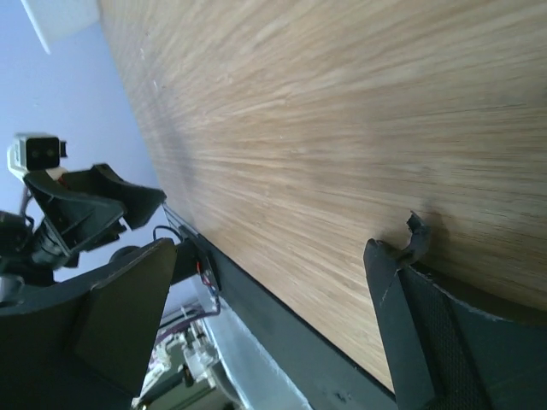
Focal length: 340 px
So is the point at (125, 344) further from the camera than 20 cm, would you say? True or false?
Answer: false
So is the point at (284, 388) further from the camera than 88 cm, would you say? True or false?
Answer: false
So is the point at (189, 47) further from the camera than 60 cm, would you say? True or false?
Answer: false
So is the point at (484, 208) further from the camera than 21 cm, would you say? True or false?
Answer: false
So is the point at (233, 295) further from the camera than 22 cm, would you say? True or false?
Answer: true
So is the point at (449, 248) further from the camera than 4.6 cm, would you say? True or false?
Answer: true
